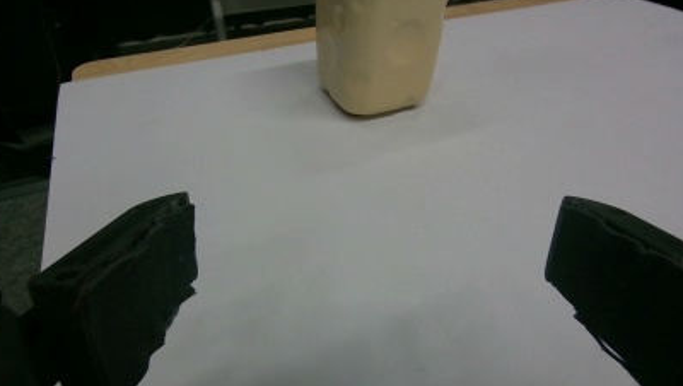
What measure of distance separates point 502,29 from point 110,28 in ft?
6.62

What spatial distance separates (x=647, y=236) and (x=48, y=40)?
1446 mm

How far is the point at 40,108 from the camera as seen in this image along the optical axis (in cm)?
115.6

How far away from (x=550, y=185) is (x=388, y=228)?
125 millimetres

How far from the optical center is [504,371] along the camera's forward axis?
165 mm

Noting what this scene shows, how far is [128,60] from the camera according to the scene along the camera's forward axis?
1.412 feet

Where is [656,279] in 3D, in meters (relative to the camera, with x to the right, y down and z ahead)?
(0.055, 0.015, 0.064)

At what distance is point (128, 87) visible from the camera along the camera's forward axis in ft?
1.13

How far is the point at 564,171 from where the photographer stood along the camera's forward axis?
0.888 ft

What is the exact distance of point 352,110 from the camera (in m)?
0.30

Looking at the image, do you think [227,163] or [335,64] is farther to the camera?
[335,64]

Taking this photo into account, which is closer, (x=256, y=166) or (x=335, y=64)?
(x=256, y=166)

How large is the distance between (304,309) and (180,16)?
7.122 ft

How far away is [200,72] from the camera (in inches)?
14.54

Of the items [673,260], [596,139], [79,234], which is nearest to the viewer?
[673,260]

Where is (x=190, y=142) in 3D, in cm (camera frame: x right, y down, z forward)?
(-11.6, -3.9, 28.3)

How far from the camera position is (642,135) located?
0.31m

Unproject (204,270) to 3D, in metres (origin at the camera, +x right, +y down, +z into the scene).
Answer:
(-0.074, 0.042, 0.198)

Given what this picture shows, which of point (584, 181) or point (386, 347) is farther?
point (584, 181)

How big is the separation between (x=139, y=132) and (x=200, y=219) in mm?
118

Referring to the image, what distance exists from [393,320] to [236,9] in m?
1.71

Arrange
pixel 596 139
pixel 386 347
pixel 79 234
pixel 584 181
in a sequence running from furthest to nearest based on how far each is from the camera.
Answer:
pixel 596 139, pixel 584 181, pixel 79 234, pixel 386 347

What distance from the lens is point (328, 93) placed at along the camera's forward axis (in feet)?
1.13
